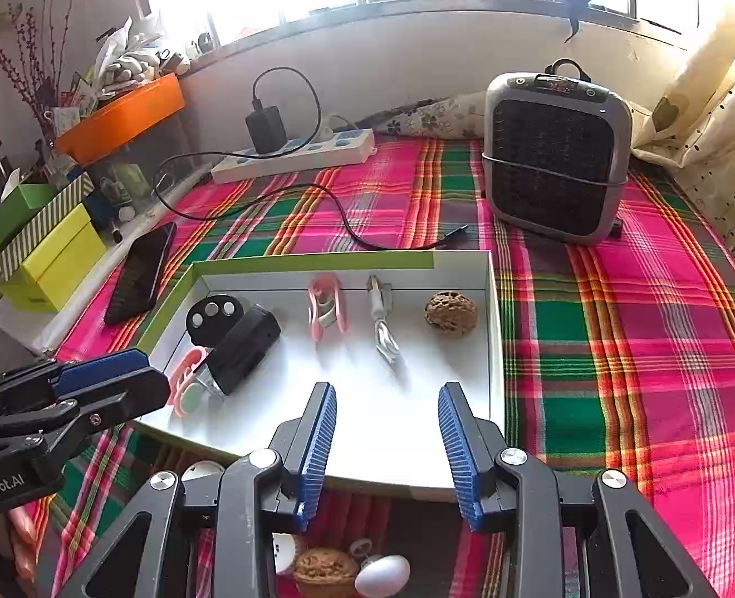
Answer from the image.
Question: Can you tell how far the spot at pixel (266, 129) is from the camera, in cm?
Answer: about 43.4 cm

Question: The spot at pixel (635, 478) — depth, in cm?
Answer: about 11.9 cm

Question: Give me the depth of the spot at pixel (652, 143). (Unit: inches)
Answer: about 11.9 in

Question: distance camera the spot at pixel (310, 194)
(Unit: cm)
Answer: about 38.3 cm

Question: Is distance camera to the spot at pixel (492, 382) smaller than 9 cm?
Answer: no

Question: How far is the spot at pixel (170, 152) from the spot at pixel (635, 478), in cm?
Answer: about 75.9 cm

